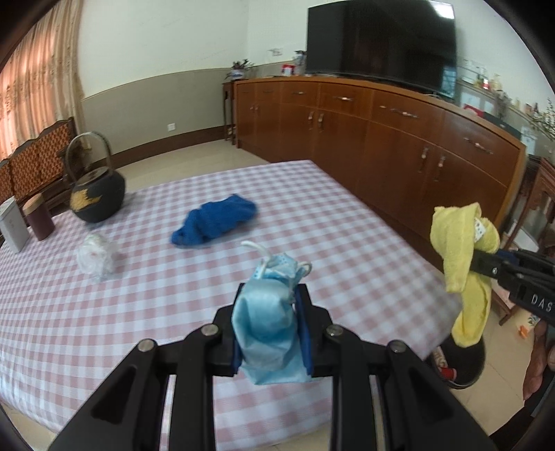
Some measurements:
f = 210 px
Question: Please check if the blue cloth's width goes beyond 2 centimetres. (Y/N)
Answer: Y.

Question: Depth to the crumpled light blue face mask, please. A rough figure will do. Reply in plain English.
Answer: The crumpled light blue face mask sits about 8 centimetres away.

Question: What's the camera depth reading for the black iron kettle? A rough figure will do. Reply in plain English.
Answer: The depth is 30 centimetres.

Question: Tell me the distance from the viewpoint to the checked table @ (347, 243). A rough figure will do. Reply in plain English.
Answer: Roughly 30 centimetres from the viewpoint.

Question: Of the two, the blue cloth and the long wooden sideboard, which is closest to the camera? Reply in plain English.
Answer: I'd say the blue cloth.

